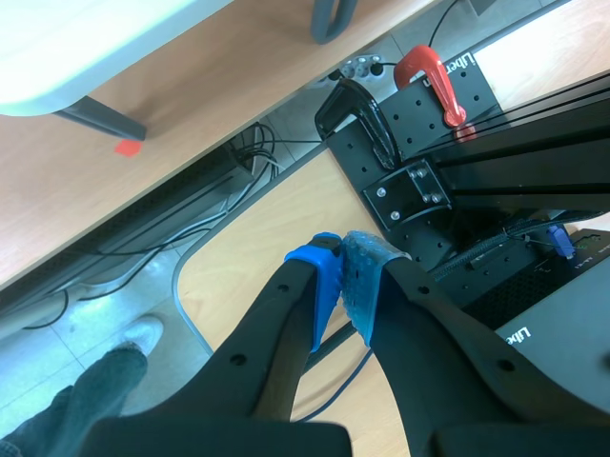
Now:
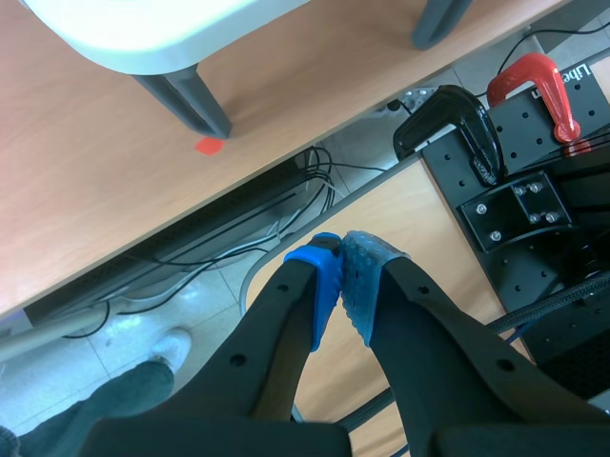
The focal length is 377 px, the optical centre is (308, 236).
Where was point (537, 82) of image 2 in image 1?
[426, 72]
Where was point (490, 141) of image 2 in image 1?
[383, 131]
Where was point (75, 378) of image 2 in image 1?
[43, 366]
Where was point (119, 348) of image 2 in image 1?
[84, 333]
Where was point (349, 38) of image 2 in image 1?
[253, 34]
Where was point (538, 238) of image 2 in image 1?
[432, 215]
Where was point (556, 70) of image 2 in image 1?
[439, 62]
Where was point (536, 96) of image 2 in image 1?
[427, 85]
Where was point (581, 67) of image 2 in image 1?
[466, 55]
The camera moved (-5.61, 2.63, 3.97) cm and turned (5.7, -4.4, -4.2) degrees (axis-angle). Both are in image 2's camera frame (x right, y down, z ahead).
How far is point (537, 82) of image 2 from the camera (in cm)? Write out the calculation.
Same point in image 1: (426, 72)
Lens distortion: small
Without the rotation = (426, 72) rotated by (-5.7, 4.4, 4.2) degrees = (464, 121)
Shift in x = 464 - 537 = -73 px
Pixels from centre = 464 - 308 = 156 px
Depth = (focal length * move right - pixels from centre * move ahead) / shift = (377 * (-5.61) - 156 * 3.97) / (-73) = (-2114.97 - 619.32) / (-73) = -2734.29 / (-73) = 37.5 cm
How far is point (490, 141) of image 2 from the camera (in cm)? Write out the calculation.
Same point in image 1: (383, 131)
Lens distortion: small
Without the rotation = (383, 131) rotated by (-5.7, 4.4, 4.2) degrees = (418, 176)
Shift in x = 418 - 490 = -72 px
Pixels from centre = 418 - 308 = 110 px
Depth = (focal length * move right - pixels from centre * move ahead) / shift = (377 * (-5.61) - 110 * 3.97) / (-72) = (-2114.97 - 436.7) / (-72) = -2551.67 / (-72) = 35.4 cm
